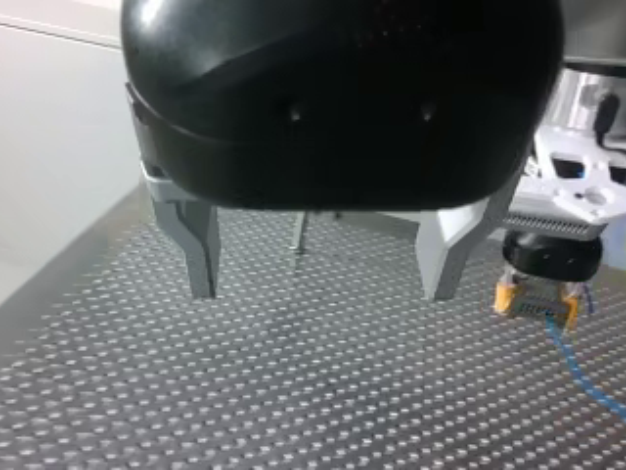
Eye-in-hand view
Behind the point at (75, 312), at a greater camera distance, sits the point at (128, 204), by 20.1 centimeters.
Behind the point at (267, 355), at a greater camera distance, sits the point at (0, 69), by 85.3 centimeters.
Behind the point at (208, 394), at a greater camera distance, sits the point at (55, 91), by 91.6 centimeters.
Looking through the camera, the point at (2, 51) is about 140.9 centimeters away.
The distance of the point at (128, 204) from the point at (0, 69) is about 90.4 centimeters.
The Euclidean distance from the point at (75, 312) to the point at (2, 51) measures 109.9 centimeters.
